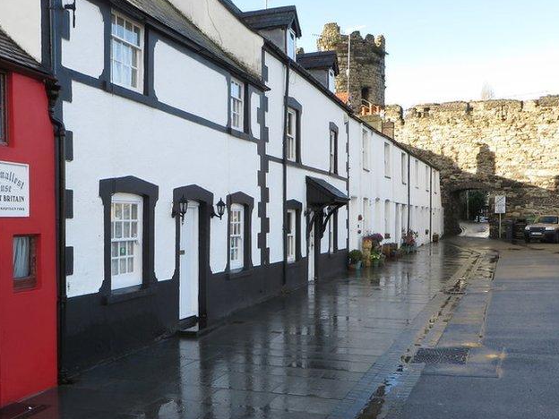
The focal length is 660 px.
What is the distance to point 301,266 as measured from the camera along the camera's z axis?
59.4 feet

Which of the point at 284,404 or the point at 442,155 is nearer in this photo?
the point at 284,404

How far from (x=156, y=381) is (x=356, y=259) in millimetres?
15844

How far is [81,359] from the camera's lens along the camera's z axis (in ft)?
27.1

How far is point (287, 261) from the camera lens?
16.8 meters

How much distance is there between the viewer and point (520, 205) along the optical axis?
44.0m

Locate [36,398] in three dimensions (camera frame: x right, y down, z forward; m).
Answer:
(-2.70, 2.11, 7.14)

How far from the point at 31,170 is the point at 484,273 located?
58.2 ft

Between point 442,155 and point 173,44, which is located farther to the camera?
point 442,155

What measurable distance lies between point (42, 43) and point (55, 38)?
0.78 feet

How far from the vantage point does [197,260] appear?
1208cm

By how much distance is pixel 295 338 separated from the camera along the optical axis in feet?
36.2

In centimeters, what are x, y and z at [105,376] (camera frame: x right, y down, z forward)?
(-219, 210, 816)

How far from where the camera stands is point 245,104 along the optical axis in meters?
14.2

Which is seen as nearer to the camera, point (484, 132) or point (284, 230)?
point (284, 230)

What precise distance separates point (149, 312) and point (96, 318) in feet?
4.89

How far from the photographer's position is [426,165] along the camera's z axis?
1601 inches

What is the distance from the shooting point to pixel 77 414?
263 inches

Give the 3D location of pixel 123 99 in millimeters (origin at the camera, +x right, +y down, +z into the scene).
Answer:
(-2227, -1567, 9301)

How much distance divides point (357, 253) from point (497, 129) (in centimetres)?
2423

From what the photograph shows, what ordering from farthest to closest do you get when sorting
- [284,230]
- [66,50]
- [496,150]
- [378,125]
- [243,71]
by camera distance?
1. [496,150]
2. [378,125]
3. [284,230]
4. [243,71]
5. [66,50]

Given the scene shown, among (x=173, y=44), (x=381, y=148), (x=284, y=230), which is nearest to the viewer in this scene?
(x=173, y=44)

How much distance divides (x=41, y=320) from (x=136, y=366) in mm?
1780
